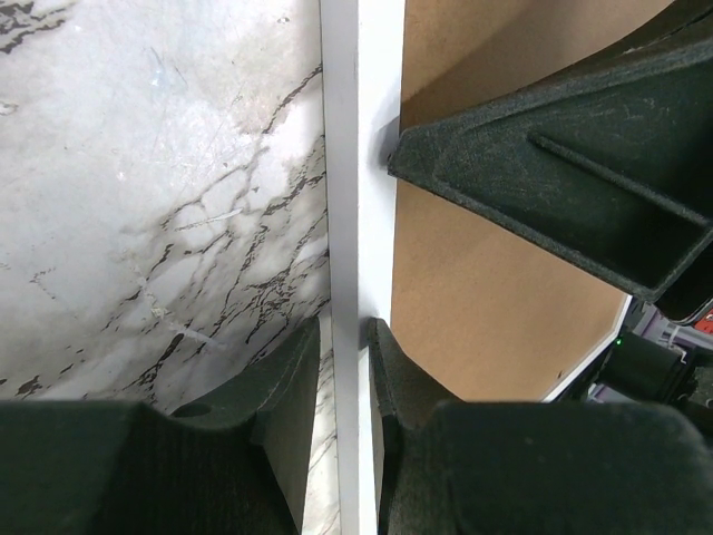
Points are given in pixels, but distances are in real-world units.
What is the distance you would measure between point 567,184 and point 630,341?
393mm

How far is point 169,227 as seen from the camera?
10.5 centimetres

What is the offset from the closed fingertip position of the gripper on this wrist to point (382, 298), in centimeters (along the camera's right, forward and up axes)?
(1.4, 0.0, 1.0)

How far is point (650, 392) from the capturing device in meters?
0.408

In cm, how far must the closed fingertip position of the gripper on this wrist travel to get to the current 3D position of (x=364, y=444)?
6.2

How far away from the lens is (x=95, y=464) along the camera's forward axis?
1.27 inches

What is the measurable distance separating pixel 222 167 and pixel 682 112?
11.2 centimetres

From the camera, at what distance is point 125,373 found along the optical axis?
0.370ft

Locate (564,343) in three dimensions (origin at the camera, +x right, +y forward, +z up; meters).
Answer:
(0.155, 0.330, -0.054)

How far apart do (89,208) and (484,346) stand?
196 mm

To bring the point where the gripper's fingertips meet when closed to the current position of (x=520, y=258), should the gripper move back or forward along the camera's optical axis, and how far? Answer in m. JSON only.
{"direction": "forward", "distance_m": 0.070}

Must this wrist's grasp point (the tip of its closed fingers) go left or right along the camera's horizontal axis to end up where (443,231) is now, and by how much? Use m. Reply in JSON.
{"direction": "right", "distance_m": 0.038}

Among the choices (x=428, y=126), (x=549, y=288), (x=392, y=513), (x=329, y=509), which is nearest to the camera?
(x=392, y=513)

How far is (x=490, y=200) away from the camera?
118 millimetres

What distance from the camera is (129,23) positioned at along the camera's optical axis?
0.275ft

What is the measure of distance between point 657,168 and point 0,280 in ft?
0.502

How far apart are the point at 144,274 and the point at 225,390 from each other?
0.131 feet

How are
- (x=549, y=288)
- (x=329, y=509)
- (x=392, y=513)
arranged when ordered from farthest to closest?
1. (x=549, y=288)
2. (x=329, y=509)
3. (x=392, y=513)

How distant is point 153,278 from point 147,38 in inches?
2.10

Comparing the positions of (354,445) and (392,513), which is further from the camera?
(354,445)

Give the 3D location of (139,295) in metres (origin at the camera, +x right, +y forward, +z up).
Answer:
(-0.054, 0.107, -0.006)

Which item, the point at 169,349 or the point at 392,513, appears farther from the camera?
the point at 169,349

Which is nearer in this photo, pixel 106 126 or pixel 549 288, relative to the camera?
pixel 106 126

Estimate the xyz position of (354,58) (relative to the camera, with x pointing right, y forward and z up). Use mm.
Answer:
(-1, 105, 52)

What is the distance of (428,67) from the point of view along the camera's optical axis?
0.126 metres

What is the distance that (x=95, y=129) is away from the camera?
0.087 m

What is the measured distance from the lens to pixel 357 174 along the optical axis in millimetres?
119
